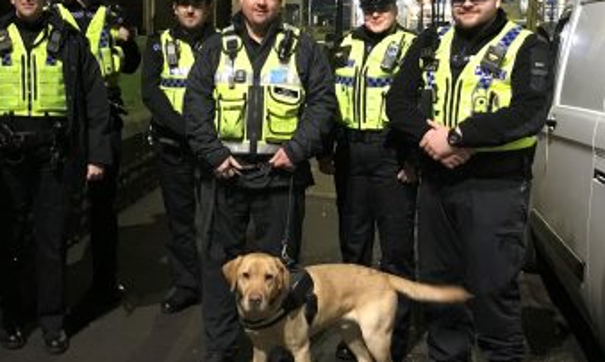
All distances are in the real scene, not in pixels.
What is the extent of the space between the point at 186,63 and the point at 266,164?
4.86 ft

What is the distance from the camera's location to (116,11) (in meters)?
5.77

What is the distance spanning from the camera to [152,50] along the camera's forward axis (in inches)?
224

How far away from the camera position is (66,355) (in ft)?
16.2

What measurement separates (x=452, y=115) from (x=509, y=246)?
25.5 inches

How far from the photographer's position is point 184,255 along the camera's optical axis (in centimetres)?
594

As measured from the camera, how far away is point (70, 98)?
4.76m

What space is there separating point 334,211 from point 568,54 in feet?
13.2

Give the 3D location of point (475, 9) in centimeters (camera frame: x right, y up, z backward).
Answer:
(79, 78, -405)

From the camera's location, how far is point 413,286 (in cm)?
423

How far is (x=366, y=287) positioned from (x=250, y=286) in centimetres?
71

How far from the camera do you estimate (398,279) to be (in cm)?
433

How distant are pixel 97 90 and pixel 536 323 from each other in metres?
3.28

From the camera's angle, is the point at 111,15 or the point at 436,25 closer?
the point at 436,25

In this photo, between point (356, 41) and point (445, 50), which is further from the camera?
point (356, 41)

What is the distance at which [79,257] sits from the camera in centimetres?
689

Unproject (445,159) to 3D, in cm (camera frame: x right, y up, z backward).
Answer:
(64, 10, -402)

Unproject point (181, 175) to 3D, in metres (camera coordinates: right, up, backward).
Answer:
(-0.82, 0.04, -5.89)

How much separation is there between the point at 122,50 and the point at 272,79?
1.87 meters

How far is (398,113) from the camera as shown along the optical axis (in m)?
4.29
